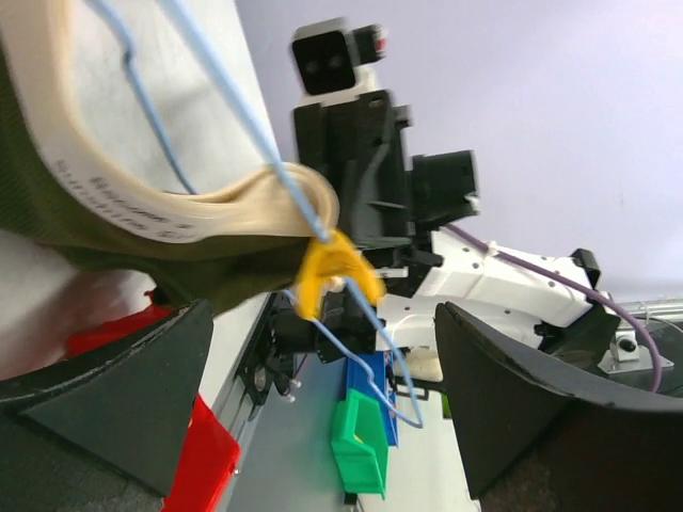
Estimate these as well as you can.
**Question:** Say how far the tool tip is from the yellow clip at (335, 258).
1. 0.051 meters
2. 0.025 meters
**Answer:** 1

